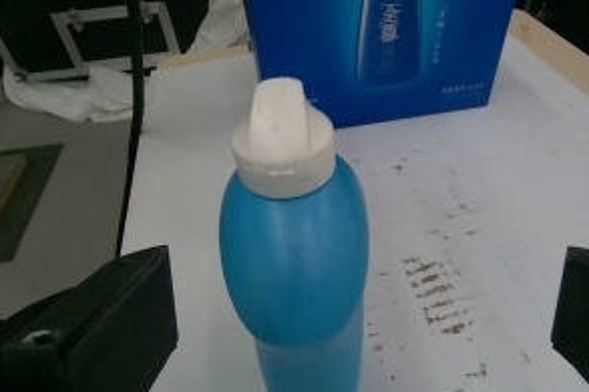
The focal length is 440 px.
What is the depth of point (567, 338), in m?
0.090
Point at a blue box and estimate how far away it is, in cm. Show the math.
Position in the image: (393, 59)
Edge pixels: (258, 63), (497, 63)
Size in pixels = 497 - 258 = 239 px
Real size ≈ 24.6 cm
Distance from the camera = focal length * real size / size in pixels = 440 * 24.6 / 239 = 45.3 cm
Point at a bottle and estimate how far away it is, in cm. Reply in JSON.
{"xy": [292, 210], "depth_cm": 12.6}
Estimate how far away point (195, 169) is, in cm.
43.9
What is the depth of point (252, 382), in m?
0.281
